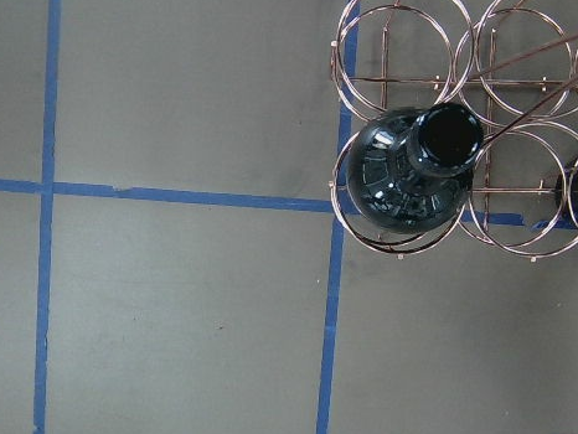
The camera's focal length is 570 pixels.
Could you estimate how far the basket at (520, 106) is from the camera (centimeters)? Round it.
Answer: ~47 cm.
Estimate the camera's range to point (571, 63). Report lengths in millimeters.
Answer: ~458 mm.
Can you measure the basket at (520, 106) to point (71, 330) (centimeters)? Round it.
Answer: ~42 cm.
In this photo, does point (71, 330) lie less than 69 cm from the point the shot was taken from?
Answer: Yes.
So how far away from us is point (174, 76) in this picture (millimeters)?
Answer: ~482 mm.
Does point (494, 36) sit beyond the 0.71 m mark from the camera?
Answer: No.
